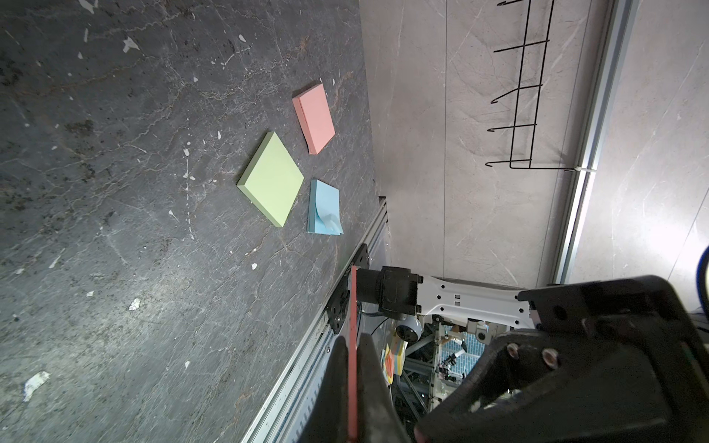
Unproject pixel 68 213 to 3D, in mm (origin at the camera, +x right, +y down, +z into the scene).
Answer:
(-165, 1, 143)

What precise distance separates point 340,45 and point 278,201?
0.326 m

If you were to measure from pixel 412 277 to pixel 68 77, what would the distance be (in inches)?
17.37

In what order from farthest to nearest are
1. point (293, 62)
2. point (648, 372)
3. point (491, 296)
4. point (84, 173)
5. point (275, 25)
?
point (491, 296), point (293, 62), point (275, 25), point (84, 173), point (648, 372)

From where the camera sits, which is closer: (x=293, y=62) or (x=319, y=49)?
(x=293, y=62)

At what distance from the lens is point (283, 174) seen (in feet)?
1.002

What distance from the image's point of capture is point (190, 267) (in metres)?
0.210

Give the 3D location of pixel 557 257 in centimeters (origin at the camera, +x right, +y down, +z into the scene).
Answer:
(53.6, 11.2, 65.2)

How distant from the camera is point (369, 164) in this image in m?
0.628

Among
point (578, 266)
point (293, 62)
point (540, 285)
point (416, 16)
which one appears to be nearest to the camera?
point (293, 62)

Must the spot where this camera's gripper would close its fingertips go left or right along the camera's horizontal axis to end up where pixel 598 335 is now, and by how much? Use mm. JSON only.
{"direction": "right", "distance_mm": 91}

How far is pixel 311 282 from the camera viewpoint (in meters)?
0.392

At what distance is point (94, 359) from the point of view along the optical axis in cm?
15.6

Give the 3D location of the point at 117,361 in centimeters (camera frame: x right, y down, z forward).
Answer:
(-15.9, 9.5, 16.7)

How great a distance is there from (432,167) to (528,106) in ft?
0.797

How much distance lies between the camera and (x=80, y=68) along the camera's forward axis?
145mm

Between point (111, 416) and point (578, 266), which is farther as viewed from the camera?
point (578, 266)

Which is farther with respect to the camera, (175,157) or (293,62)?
(293,62)

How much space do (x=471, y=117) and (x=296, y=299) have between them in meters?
0.553

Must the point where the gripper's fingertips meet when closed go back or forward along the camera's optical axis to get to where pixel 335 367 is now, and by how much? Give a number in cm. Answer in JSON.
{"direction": "back", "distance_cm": 1.7}

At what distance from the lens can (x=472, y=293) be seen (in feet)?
1.317

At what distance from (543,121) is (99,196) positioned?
730 millimetres

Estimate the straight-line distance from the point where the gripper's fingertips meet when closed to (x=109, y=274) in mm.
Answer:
172

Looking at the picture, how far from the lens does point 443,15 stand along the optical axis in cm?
54.4

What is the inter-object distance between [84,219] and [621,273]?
97.1 cm

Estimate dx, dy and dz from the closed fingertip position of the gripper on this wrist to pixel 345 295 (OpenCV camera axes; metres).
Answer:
(-0.016, 0.103, 0.391)

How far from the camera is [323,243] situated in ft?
1.387
